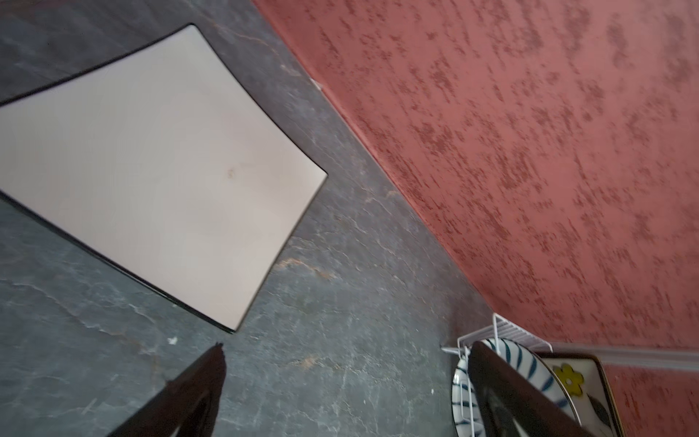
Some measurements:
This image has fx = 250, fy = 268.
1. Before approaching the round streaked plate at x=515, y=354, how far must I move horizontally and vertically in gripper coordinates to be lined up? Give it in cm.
27.9 cm right, 27.9 cm down.
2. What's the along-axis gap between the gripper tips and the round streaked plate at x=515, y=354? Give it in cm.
20.0 cm.
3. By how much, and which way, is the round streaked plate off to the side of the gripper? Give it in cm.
27.9 cm right.
